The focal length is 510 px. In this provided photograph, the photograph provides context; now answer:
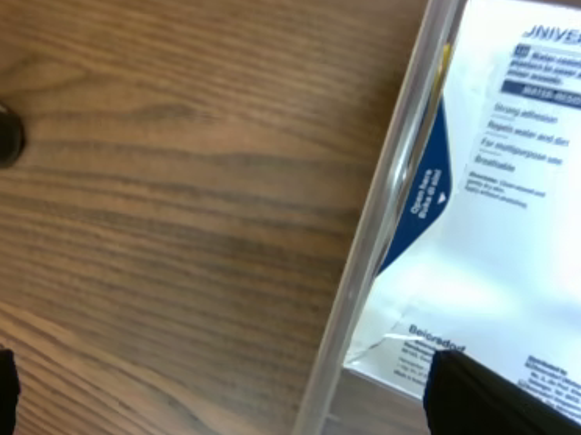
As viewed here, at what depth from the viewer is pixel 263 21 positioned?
218 mm

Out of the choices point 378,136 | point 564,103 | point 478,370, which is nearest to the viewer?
point 478,370

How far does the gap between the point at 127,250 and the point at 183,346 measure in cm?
5.1

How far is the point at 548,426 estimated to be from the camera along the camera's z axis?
0.071 metres

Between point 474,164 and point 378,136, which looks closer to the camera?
point 474,164

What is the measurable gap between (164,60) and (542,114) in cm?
15.5

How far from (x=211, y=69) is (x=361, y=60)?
0.064m

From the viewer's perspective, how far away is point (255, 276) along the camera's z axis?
221 mm

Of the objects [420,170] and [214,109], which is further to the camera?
[214,109]

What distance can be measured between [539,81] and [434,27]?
8.7 centimetres

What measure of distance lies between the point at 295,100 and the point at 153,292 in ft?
0.348

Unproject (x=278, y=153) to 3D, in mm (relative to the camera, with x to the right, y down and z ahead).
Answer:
(-6, -28, 219)

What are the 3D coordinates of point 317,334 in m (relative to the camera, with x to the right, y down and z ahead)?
(0.010, 0.049, 0.219)

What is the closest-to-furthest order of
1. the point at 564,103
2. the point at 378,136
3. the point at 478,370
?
the point at 478,370, the point at 564,103, the point at 378,136

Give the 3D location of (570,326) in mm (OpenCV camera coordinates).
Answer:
(68, 26, 136)

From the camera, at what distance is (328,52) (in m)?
0.215

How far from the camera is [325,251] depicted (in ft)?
0.716

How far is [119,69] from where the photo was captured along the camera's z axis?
225mm

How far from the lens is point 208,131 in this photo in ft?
0.727

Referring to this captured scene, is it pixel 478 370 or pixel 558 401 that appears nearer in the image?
pixel 478 370

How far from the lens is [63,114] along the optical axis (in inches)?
8.97

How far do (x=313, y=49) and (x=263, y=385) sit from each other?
14.6cm

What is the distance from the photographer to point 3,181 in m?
0.232
